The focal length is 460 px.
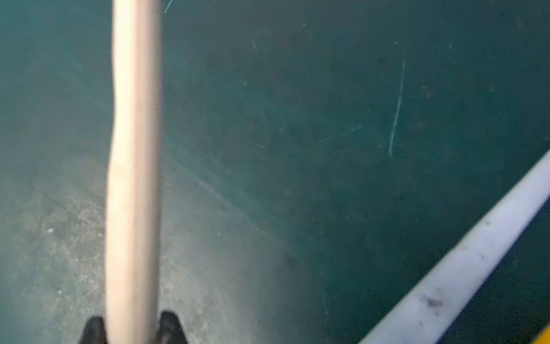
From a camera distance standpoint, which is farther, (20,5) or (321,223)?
(20,5)

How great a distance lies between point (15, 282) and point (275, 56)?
153 mm

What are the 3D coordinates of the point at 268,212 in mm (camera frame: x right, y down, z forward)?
(-4, 14, 198)

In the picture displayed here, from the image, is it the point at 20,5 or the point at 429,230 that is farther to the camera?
the point at 20,5

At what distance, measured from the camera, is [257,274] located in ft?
0.641

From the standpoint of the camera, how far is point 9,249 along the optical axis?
20.4 centimetres

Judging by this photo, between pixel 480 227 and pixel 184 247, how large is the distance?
0.337ft

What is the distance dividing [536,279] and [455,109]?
2.19 inches

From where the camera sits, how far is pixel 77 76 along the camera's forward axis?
0.704 feet

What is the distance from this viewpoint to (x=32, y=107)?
214mm

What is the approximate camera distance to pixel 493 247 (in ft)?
0.614

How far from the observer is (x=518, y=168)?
0.196m

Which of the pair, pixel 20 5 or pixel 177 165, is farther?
pixel 20 5

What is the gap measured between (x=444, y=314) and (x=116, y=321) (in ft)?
0.418

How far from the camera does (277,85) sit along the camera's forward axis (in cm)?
20.6

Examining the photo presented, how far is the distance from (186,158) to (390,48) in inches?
3.63

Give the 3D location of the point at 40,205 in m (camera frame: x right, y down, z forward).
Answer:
(-0.110, 0.017, 0.206)

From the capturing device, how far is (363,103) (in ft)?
0.665

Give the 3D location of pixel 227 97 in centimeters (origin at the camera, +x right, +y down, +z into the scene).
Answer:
(-2.1, -3.1, 20.7)

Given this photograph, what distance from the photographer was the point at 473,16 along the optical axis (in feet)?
0.672

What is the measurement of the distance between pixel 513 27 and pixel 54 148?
195 millimetres
